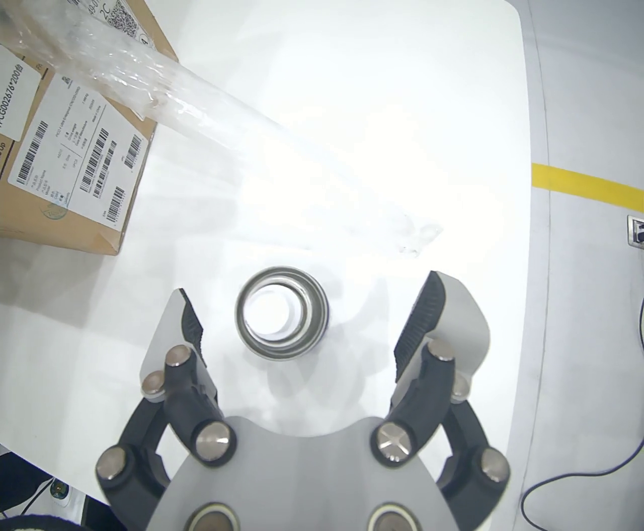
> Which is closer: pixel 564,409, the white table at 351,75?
white table at 351,75
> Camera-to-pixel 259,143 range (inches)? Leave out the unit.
9.3
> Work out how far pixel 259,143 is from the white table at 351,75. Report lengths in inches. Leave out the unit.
4.7
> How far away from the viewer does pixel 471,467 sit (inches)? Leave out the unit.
2.5
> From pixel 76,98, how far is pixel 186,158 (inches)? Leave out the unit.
3.7
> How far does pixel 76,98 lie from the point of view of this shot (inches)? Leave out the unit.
6.3
